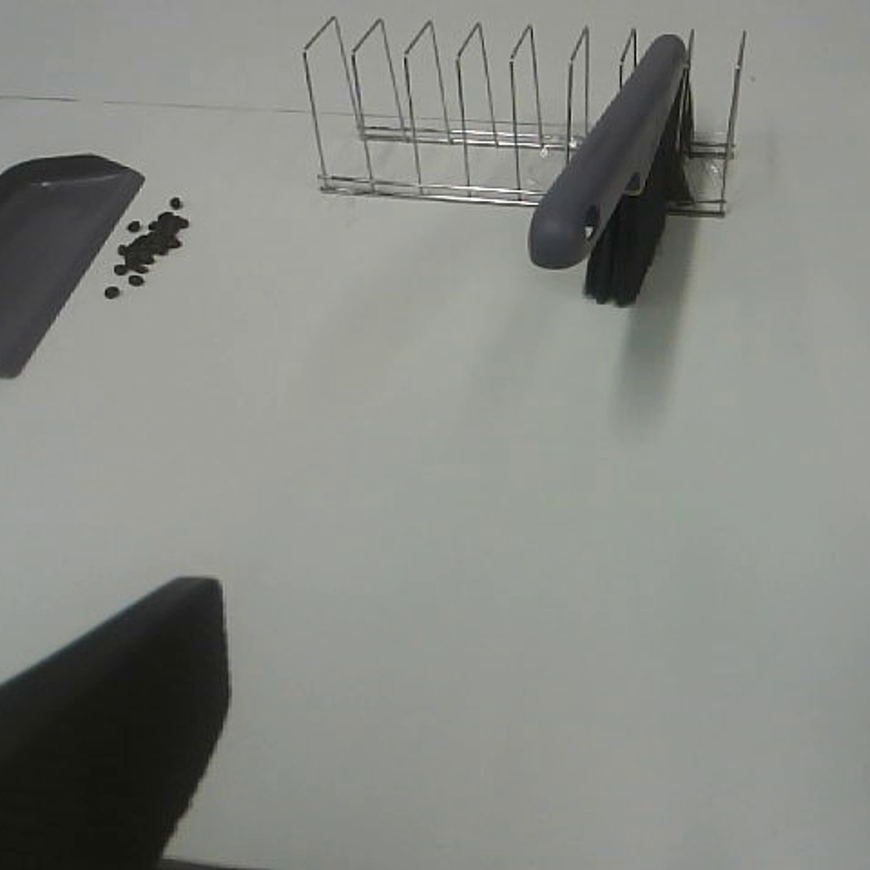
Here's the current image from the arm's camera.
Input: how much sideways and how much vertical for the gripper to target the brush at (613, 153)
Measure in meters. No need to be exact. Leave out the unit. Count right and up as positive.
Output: [0.03, 0.03]
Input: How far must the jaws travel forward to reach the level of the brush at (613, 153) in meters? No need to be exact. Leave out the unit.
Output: 0.38
